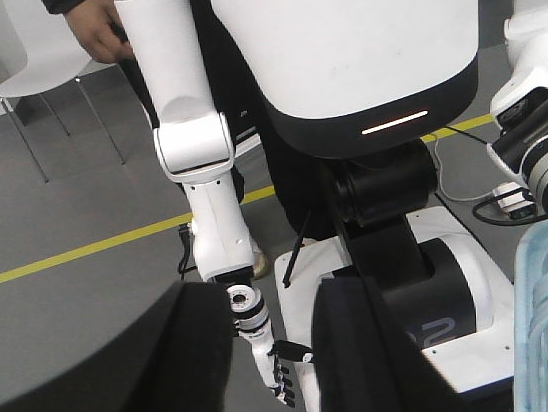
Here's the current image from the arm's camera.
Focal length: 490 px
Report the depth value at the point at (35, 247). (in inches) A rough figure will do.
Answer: Around 80 in.
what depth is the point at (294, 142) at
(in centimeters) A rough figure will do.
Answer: The camera is 60 cm from the point at (294, 142).
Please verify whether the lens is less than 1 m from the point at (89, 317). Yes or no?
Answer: no
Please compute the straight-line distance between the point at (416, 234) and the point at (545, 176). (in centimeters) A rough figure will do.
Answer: 76 cm
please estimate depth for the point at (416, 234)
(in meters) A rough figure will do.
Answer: The depth is 1.12 m.
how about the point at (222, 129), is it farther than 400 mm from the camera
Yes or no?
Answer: yes
